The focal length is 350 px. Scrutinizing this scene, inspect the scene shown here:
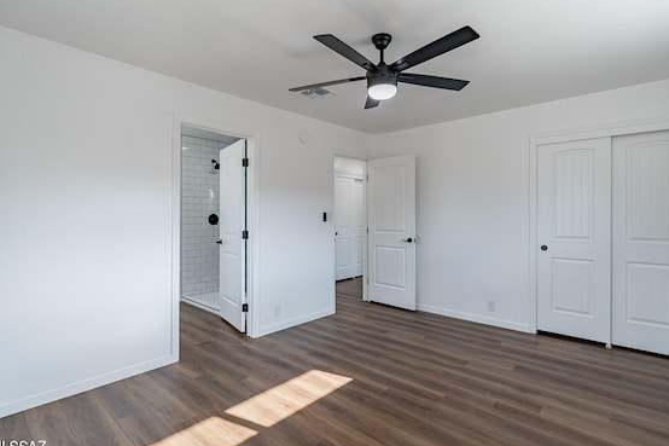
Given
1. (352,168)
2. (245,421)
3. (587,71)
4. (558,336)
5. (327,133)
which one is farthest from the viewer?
(352,168)

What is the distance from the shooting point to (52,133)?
2.48 m

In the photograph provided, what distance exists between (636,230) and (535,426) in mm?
2422

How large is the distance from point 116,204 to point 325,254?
256cm

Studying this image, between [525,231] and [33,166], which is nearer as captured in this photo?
[33,166]

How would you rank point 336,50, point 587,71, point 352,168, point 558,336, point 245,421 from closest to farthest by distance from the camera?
point 336,50
point 245,421
point 587,71
point 558,336
point 352,168

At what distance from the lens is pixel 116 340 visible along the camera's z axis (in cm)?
281

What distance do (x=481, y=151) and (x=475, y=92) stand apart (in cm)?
104

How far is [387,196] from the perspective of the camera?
514 cm

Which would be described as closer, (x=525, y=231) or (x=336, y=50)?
(x=336, y=50)

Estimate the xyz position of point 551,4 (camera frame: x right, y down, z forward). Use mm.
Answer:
(1279, -1294, 2043)

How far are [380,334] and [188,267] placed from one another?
3287 millimetres

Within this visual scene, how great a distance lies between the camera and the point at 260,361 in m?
3.23

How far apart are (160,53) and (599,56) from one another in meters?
3.45

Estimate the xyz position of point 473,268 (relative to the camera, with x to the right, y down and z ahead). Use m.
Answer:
(1.76, 0.57, 4.45)

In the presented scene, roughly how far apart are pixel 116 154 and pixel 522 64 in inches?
134

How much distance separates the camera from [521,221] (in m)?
4.10

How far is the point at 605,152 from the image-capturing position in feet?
11.8

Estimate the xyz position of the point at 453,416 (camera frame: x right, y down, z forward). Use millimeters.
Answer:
(792, 1286, 2385)

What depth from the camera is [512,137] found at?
412 cm

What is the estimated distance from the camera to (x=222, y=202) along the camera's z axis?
4.43 metres

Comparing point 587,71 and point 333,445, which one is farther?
point 587,71

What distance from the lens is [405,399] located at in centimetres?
258
